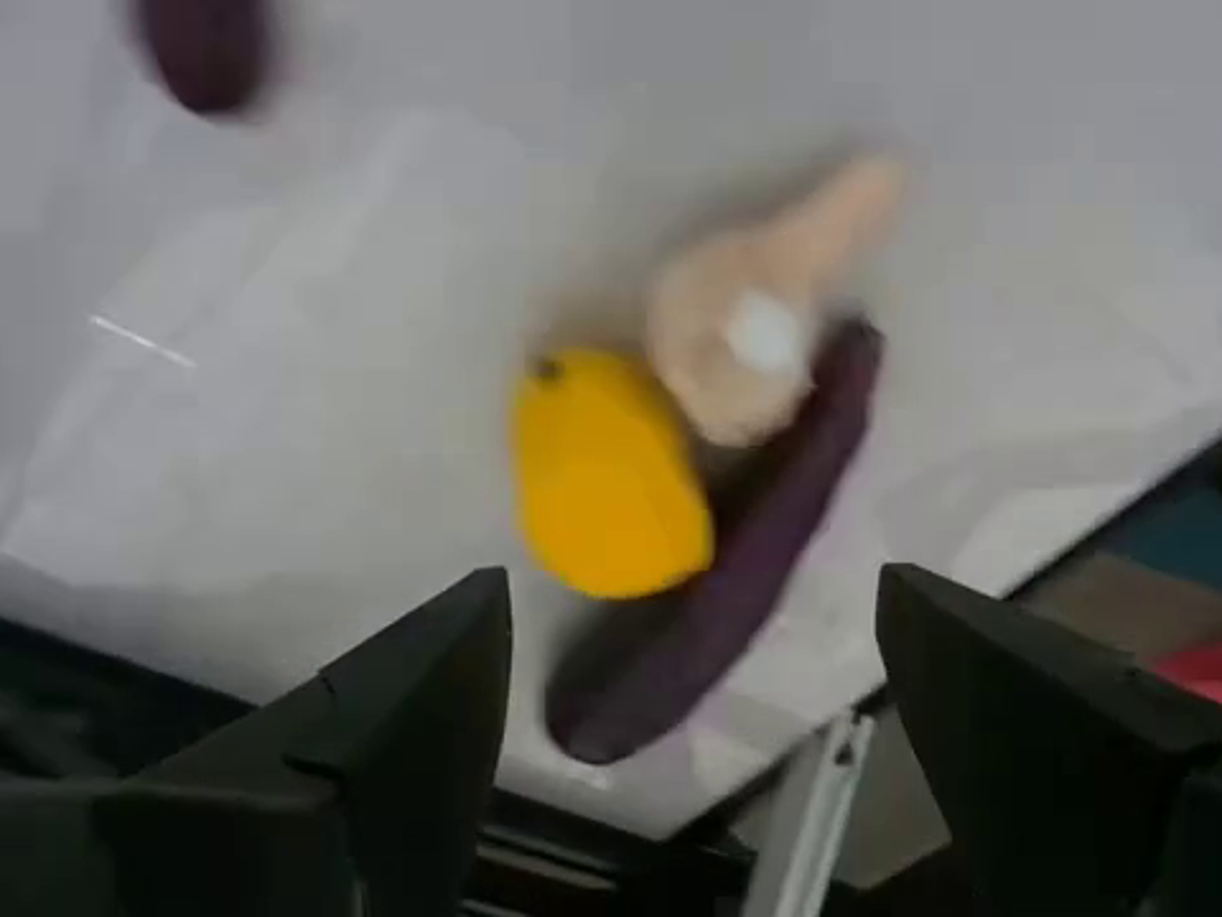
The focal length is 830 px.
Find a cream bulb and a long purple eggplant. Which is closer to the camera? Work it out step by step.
Cream bulb: pixel (754, 319), depth ≈ 17.0 cm
Long purple eggplant: pixel (724, 566), depth ≈ 21.9 cm
Comparison: 17.0 < 21.9
Closer to the camera: cream bulb
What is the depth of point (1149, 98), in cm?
18.2
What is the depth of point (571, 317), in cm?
20.7
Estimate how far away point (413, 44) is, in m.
0.169
